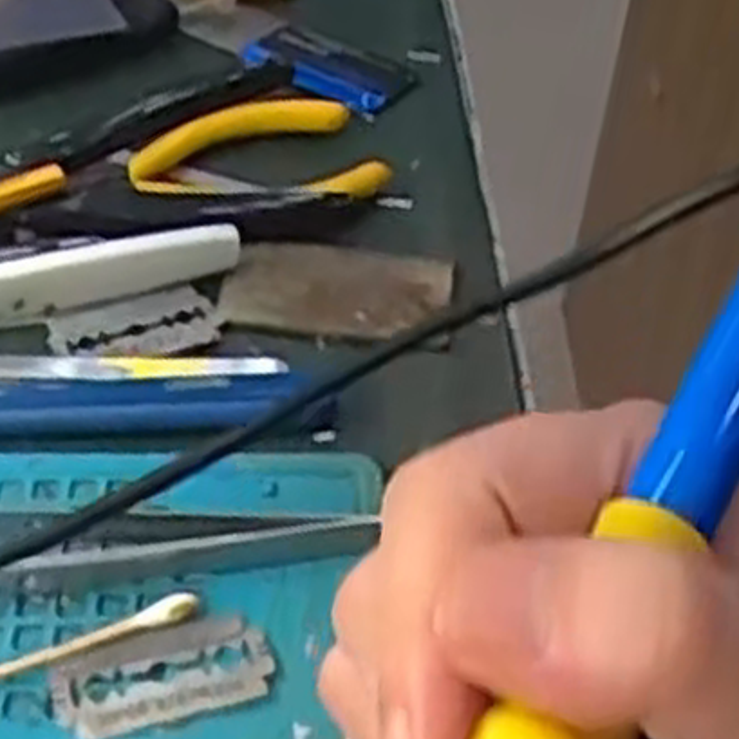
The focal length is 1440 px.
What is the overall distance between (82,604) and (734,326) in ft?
0.479

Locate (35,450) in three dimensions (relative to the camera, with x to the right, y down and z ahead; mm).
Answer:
(-75, 18, 322)

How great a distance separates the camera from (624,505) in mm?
202

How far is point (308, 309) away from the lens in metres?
0.369

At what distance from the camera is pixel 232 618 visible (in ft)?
0.960

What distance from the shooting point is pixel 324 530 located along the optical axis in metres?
0.301

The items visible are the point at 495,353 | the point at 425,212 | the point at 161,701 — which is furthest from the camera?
the point at 425,212

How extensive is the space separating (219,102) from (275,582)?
0.175m

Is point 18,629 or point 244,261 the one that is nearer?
point 18,629

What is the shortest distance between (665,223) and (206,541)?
117 millimetres

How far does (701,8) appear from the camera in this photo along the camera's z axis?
117.1cm

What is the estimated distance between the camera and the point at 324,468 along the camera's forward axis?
326 mm

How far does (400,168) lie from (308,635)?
0.168 m

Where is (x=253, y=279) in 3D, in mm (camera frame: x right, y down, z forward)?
(-30, -24, 376)

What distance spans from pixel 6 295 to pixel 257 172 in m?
0.095

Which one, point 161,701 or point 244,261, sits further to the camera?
point 244,261

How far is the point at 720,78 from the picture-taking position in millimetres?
1265

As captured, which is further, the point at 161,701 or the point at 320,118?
the point at 320,118

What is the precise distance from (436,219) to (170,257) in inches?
3.13

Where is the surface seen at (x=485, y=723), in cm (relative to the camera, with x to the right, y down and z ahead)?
(1.5, 4.5, 18.3)

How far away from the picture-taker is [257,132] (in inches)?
16.68

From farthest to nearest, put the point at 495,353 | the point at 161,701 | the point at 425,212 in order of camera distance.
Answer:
1. the point at 425,212
2. the point at 495,353
3. the point at 161,701

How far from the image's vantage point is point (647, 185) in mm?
1388
